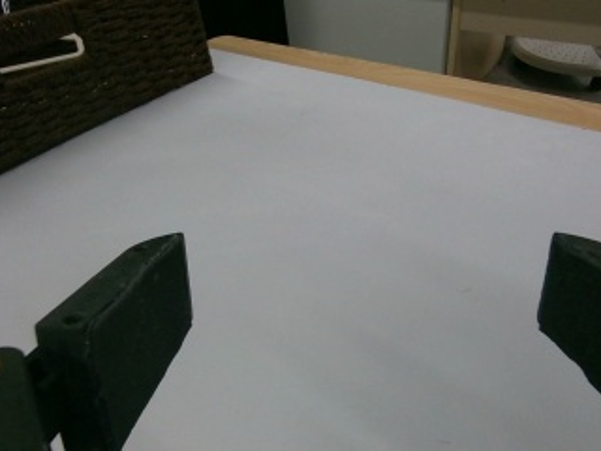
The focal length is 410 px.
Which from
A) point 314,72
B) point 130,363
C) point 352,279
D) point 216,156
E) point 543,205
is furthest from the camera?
point 314,72

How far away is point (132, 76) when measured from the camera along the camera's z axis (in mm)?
472

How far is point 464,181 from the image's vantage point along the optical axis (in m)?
0.312

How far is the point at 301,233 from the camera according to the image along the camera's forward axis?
0.964 feet

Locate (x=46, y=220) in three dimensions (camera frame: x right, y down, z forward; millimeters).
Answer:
(-209, -4, 350)

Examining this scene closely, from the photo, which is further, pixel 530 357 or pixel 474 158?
pixel 474 158

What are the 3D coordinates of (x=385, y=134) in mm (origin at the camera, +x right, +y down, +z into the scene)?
(81, -85, 378)

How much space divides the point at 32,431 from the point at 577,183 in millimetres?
345

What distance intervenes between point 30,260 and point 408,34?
1477 millimetres

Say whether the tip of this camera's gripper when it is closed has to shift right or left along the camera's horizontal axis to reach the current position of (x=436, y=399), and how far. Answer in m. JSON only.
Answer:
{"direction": "right", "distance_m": 0.050}

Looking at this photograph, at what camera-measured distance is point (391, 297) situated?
242 mm

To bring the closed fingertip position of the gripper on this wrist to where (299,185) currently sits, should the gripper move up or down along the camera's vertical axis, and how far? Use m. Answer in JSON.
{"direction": "up", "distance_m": 0.040}

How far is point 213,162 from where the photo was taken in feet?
1.250

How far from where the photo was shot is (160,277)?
0.084 metres

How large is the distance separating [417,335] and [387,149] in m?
0.189

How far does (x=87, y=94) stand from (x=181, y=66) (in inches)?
4.62

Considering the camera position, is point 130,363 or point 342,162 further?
point 342,162

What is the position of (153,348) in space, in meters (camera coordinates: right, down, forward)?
(-0.028, 0.024, 0.080)

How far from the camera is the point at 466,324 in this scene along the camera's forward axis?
22.1 cm

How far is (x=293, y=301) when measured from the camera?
251 mm

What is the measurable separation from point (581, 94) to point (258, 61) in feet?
5.096

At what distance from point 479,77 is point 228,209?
5.676 ft

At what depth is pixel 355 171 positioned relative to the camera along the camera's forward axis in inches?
13.43

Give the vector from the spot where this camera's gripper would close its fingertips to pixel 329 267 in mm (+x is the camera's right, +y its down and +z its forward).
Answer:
(3, 21, 155)

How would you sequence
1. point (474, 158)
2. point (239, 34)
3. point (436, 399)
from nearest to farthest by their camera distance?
point (436, 399)
point (474, 158)
point (239, 34)

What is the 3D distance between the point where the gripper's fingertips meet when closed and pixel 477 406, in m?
0.130
